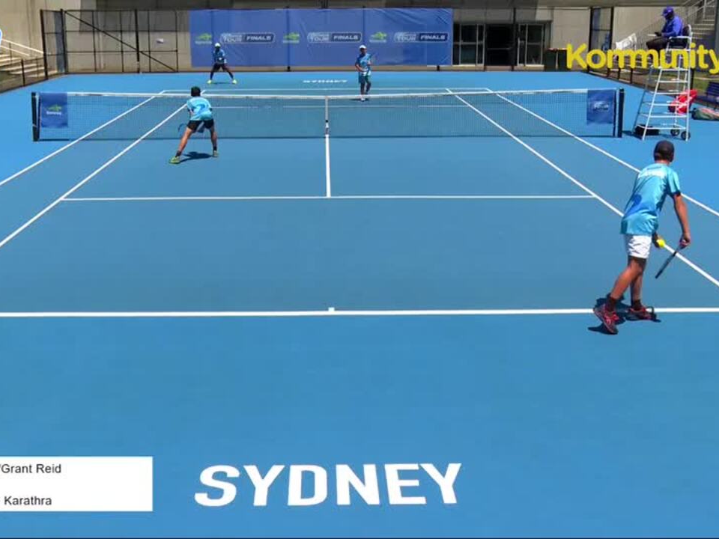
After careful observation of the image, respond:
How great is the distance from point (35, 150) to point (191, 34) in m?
28.2

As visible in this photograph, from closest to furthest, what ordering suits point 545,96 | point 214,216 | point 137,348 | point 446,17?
point 137,348, point 214,216, point 545,96, point 446,17

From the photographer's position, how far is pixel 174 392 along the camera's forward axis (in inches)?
316

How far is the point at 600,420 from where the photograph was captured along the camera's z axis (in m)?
7.56

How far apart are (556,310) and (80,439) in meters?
5.55

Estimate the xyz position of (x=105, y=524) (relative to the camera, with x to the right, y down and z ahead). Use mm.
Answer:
(-1664, 1674, 5923)

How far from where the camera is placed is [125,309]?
10.3 metres

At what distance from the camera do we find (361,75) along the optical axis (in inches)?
1246

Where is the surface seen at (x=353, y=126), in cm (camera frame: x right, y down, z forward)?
(-16, -406, 2593)

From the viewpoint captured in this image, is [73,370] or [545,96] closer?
[73,370]

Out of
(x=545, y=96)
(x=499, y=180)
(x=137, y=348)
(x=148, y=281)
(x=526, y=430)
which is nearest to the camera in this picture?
(x=526, y=430)

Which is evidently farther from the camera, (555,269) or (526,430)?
(555,269)

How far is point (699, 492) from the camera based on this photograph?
643 centimetres

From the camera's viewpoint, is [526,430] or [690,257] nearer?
[526,430]

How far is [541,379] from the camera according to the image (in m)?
8.38

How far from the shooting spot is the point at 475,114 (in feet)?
93.9

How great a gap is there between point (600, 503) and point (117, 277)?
23.7 ft

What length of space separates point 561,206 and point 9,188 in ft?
33.9

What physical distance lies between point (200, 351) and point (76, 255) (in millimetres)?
4374

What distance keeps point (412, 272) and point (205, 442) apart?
5.25 m

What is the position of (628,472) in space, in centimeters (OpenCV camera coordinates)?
(196, 148, 671)

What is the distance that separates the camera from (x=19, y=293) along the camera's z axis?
10.9 m

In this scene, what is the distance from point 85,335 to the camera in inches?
372
